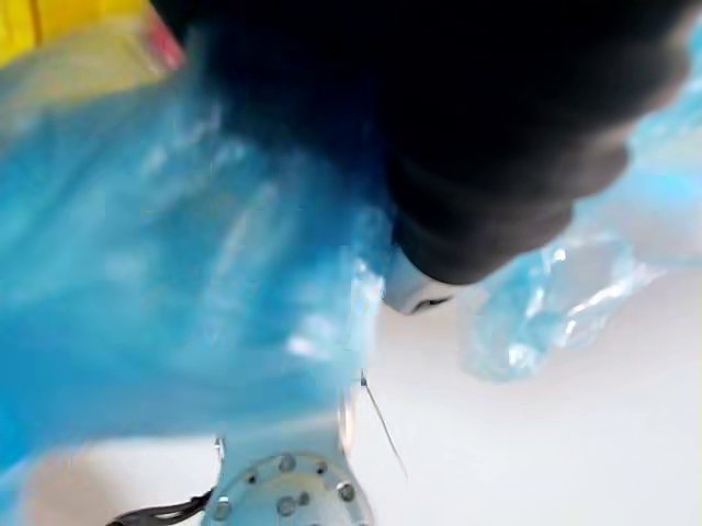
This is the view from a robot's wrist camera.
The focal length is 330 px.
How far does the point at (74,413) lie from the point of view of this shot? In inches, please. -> Around 3.8 in
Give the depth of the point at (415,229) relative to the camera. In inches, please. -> Around 3.4 in
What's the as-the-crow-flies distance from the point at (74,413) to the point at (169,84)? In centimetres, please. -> Around 9.6 cm
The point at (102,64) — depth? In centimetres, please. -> Around 14.0 cm
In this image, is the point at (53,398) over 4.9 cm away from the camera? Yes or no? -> Yes
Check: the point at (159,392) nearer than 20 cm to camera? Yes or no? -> Yes
